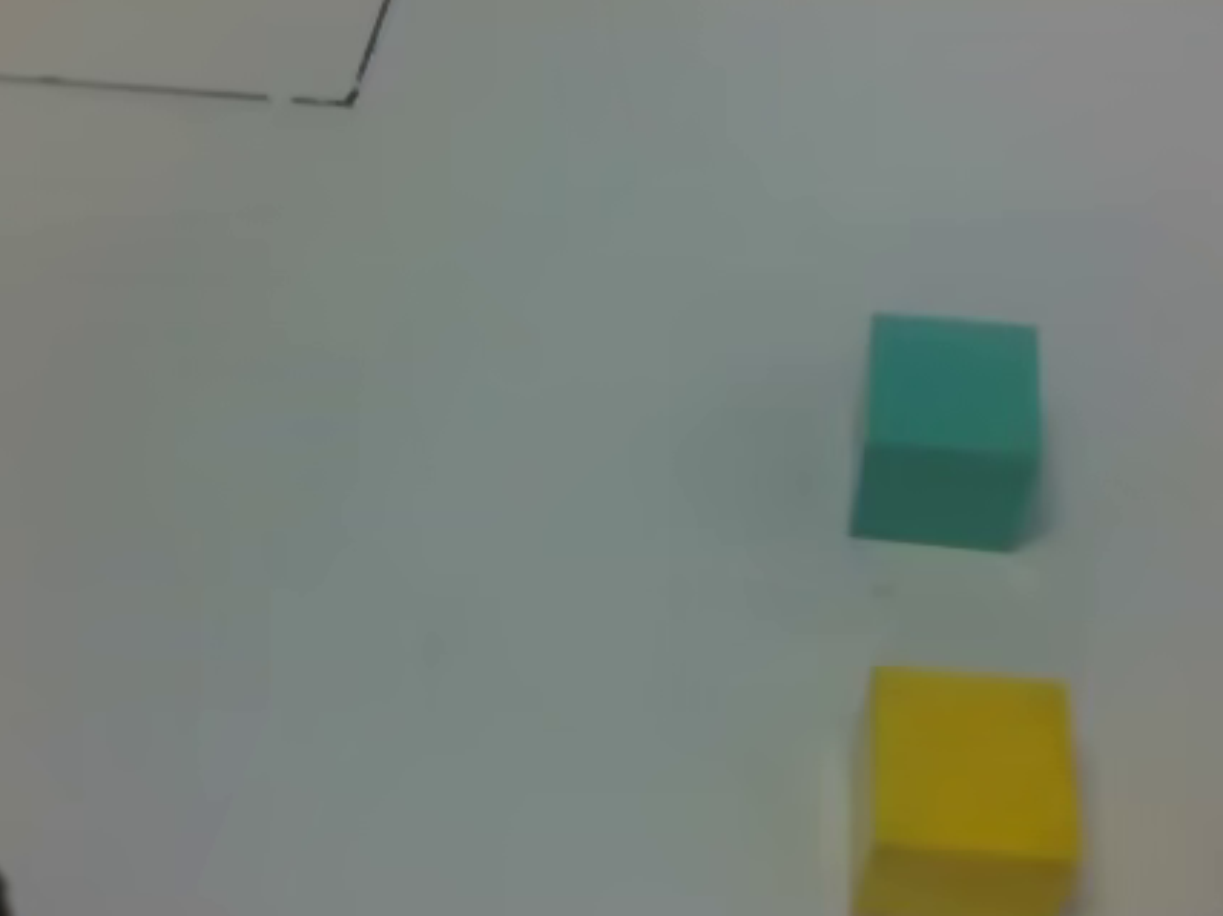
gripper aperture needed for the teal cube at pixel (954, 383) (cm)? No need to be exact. Roughly 4 centimeters.
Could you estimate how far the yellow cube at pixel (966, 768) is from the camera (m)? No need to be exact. Roughly 0.35 meters.
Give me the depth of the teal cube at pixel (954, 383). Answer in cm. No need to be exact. Roughly 41 centimeters.
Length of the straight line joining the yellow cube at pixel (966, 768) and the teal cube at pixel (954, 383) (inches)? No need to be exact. Roughly 4 inches.
